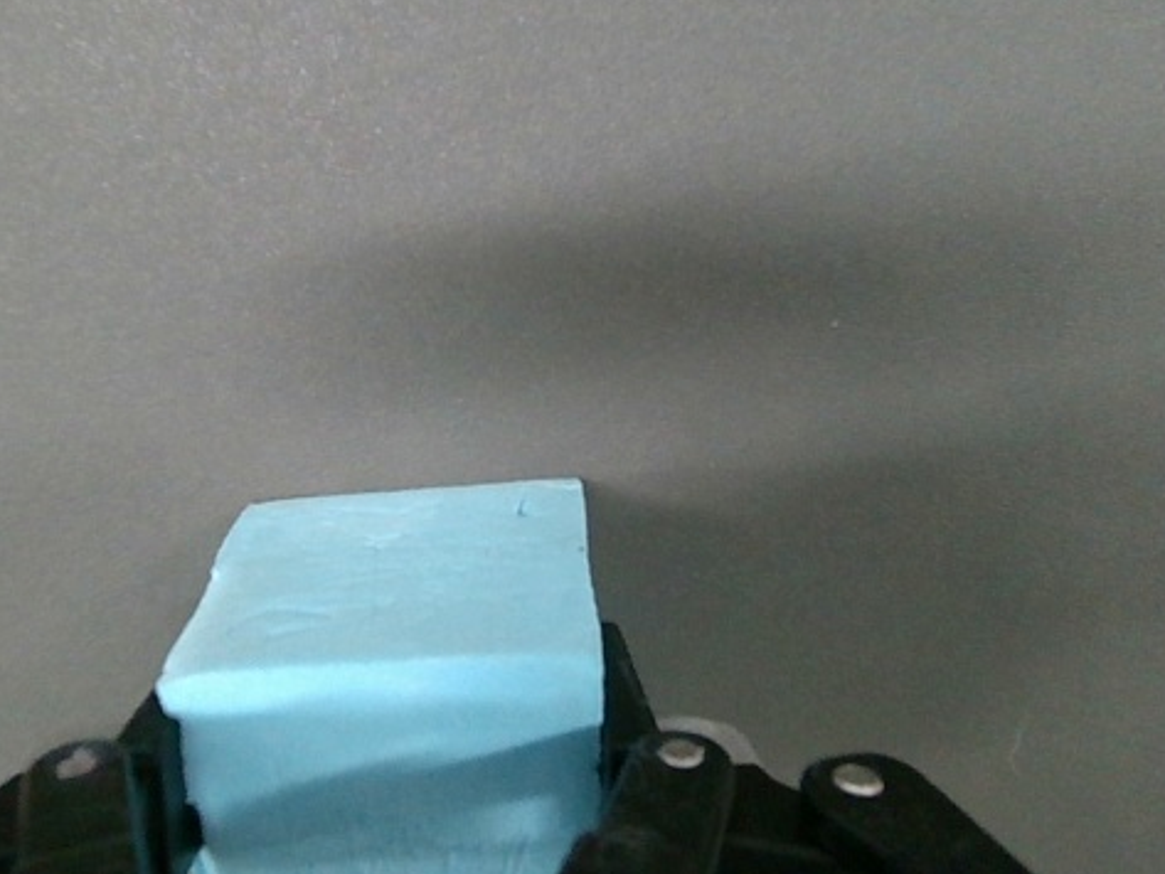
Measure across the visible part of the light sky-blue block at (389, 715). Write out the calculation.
Real span ~ 5.4 cm
Edges: (186, 731), (601, 699)
Span in the image = sqrt((601 - 186)**2 + (731 - 699)**2) = 416 px
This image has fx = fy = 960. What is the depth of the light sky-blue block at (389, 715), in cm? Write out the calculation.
Depth = focal length * real span / span in the image = 960 * 5.4 / 416 = 12.5 cm
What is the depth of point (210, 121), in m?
0.160
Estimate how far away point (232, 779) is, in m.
0.126
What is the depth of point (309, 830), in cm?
12.7
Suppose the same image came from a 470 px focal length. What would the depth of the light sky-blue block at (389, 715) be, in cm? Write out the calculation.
Depth = focal length * real span / span in the image = 470 * 5.4 / 416 = 6.1 cm
